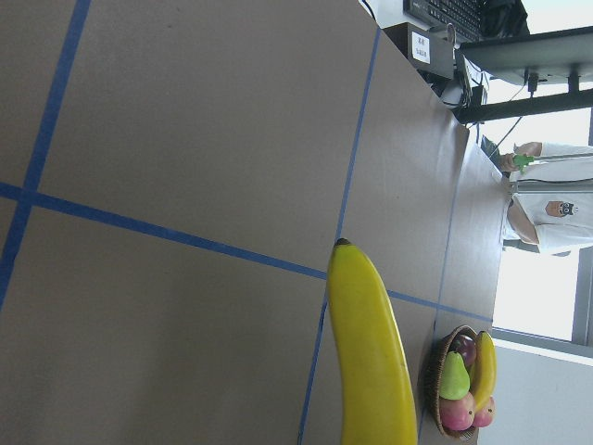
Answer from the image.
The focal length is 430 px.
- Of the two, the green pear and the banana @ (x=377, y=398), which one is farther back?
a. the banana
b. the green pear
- b.
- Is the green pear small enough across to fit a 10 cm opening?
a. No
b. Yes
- b.
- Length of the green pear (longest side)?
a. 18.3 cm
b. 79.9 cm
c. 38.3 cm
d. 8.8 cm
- d.
